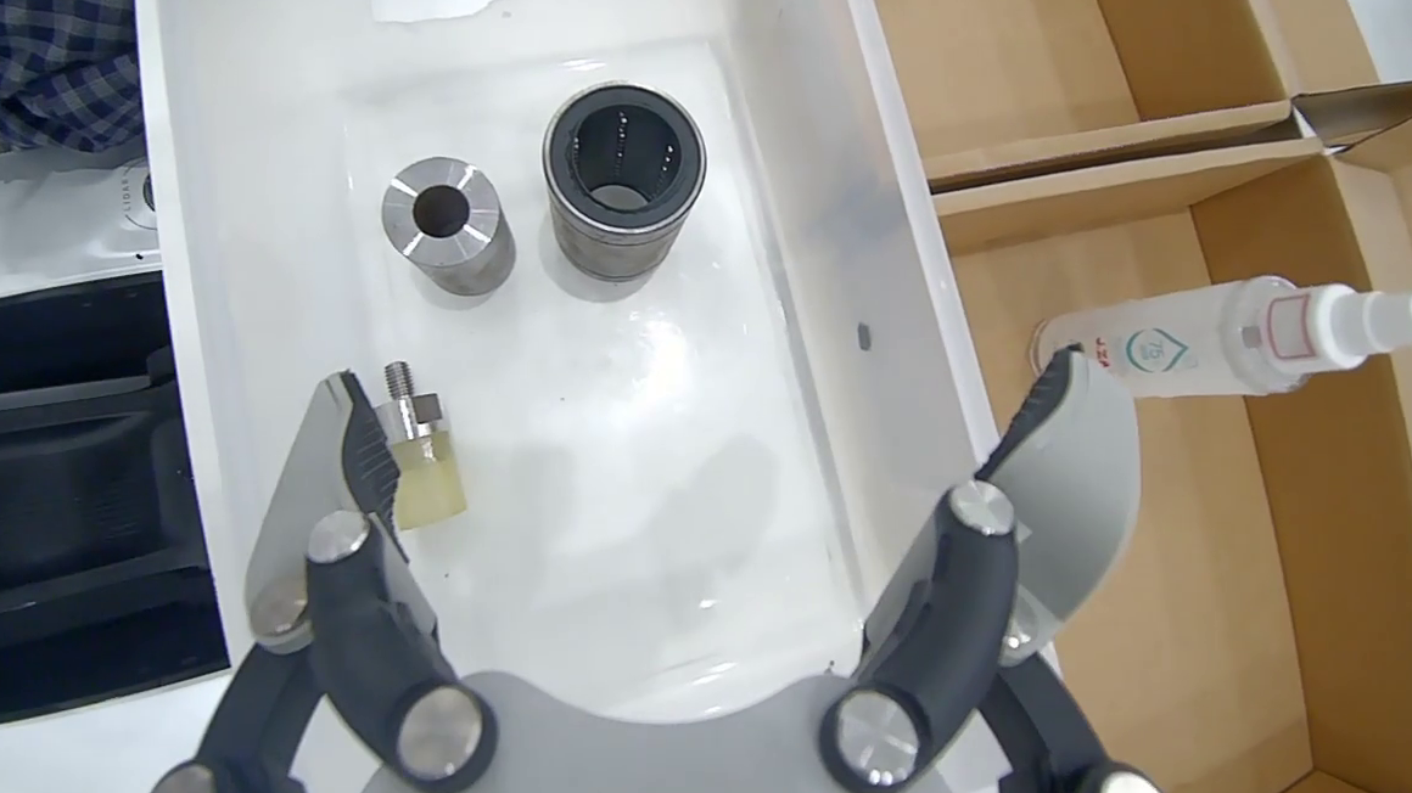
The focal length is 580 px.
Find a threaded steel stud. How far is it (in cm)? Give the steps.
Position in the image: (420, 460)
Endpoints: (405, 364), (433, 523)
Size in pixels = √((433 - 405)² + (523 - 364)²) = 161 px
True size ≈ 5.9 cm
Depth = focal length · true size / size in pixels = 580 · 5.9 / 161 = 21.3 cm
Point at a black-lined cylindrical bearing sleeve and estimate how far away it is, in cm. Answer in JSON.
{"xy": [623, 186], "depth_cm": 24.5}
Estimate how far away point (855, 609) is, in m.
0.24
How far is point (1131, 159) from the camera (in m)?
0.22
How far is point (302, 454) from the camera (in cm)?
9.7
